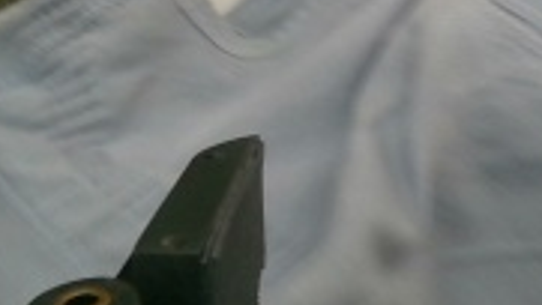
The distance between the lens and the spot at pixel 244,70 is 27 centimetres.
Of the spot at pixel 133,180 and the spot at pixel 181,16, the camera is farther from the spot at pixel 181,16.
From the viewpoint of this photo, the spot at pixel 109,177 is 24 centimetres away.
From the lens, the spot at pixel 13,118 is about 26 centimetres away.
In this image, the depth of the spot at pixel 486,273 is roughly 20 centimetres.
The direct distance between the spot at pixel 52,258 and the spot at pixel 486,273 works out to 14 centimetres.
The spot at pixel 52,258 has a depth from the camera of 22 centimetres.
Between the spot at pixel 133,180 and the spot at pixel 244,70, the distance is 6 centimetres.
